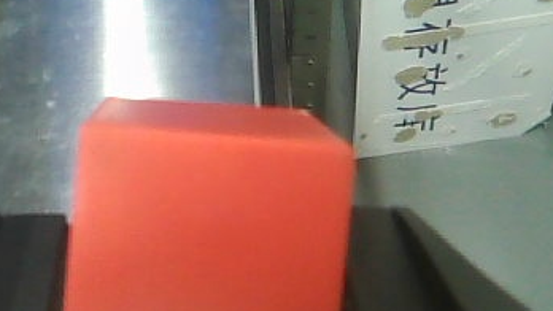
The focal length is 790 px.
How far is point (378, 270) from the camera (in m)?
0.099
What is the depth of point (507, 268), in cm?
106.0
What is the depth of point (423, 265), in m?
0.097
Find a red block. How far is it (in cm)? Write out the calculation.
Pixel: (208, 238)
Edge pixels: (69, 242), (344, 266)
Apparent span = √((344 − 69)² + (266 − 242)²) = 276 px
True span ≈ 3.3 cm
Distance = focal length × true span ÷ apparent span = 790 × 3.3 ÷ 276 = 9.4 cm
